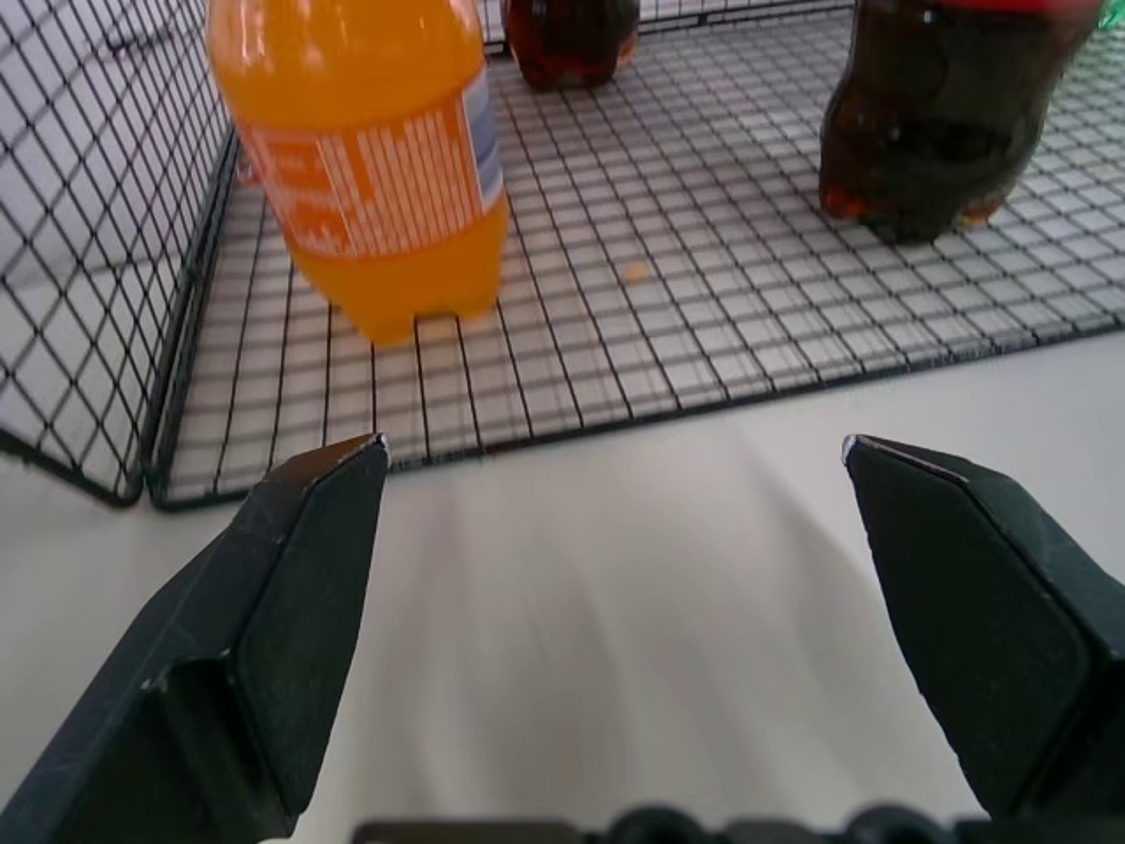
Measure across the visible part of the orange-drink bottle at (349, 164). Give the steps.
True size ~ 6.1 cm
Edges: (258, 179), (498, 142)
Size in the image = sqrt((498 - 258)**2 + (179 - 142)**2) = 243 px
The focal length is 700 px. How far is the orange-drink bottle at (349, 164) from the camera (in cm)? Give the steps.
Depth = focal length * true size / size in the image = 700 * 6.1 / 243 = 17.6 cm
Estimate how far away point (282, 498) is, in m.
0.08
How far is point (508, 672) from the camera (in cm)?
13.8
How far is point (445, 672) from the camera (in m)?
0.14
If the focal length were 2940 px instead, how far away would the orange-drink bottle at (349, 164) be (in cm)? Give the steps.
Depth = focal length * true size / size in the image = 2940 * 6.1 / 243 = 73.8 cm
